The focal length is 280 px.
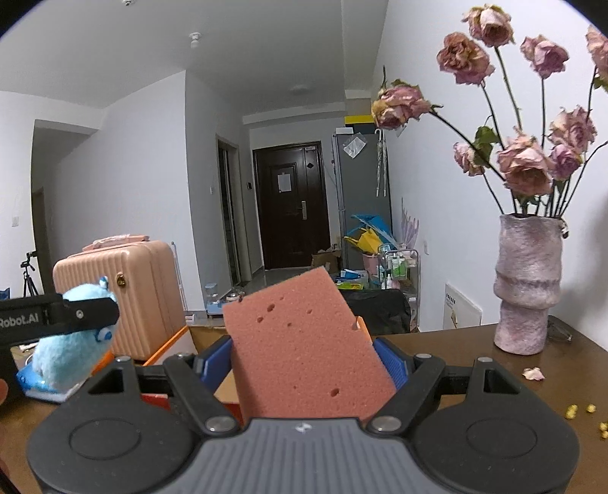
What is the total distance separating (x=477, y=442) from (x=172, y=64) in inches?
126.54

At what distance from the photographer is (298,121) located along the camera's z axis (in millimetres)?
4148

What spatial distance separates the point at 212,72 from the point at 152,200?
5.135 feet

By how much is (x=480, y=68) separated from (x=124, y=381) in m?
0.417

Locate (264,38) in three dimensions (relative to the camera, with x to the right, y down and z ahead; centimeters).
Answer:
(-37.1, -216.8, 190.7)

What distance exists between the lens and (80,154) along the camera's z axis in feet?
8.242

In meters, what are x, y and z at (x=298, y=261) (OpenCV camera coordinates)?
(-0.118, -0.219, 4.805)

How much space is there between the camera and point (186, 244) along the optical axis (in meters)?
2.639

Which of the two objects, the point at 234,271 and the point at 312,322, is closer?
the point at 312,322

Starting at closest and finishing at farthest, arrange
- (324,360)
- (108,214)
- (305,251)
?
(324,360) → (108,214) → (305,251)

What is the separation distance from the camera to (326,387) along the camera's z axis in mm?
108

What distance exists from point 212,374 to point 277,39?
291.1cm

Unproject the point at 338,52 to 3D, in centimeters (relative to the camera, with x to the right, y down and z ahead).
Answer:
(35.2, -232.0, 227.4)

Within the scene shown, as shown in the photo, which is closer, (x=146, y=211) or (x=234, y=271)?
(x=146, y=211)

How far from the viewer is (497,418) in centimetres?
4.9

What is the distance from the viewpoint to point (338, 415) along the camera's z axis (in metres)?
0.099

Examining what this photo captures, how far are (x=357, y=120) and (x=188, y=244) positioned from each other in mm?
2201

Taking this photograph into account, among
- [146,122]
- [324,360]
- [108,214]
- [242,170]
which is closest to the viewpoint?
[324,360]

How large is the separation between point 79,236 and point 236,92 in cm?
277.2

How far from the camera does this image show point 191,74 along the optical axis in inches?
91.48

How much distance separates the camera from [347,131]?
103.87 inches

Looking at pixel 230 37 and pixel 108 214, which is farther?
pixel 108 214

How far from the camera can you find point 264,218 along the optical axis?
4.694 meters
